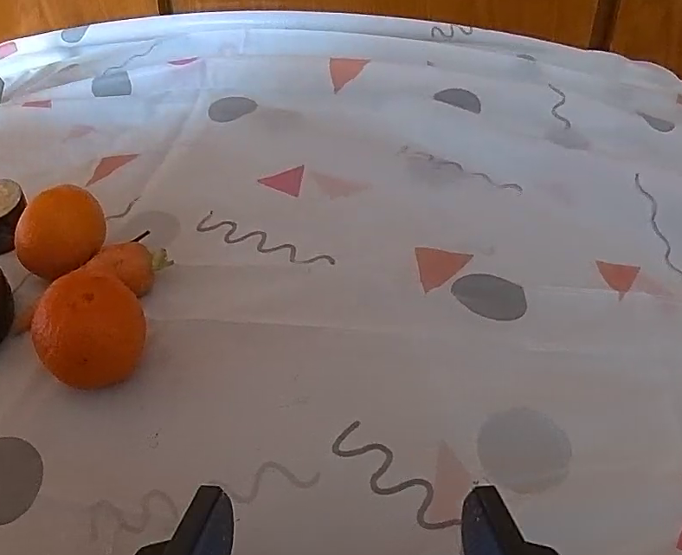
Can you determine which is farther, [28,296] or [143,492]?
[28,296]

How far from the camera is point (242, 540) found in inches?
4.96

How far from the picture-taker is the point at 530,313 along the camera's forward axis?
193mm

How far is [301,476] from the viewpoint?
0.142m

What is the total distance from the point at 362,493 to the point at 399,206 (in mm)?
142

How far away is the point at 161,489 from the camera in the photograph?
0.448ft

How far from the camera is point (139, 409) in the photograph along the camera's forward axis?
158 mm

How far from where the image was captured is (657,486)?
5.34 inches

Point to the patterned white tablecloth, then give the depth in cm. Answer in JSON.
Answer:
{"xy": [531, 313], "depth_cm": 19.3}

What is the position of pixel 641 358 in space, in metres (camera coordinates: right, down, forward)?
(0.114, 0.027, 0.176)

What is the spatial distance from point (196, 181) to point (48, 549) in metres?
0.188

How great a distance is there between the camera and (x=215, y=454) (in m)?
0.147

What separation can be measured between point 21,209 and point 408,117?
0.709 ft

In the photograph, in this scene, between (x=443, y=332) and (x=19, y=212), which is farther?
(x=19, y=212)

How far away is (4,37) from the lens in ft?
1.457

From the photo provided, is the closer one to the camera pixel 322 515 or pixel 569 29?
pixel 322 515

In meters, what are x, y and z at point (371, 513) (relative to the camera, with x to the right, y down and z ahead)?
(0.008, 0.064, 0.134)

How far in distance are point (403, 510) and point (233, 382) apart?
0.225 feet
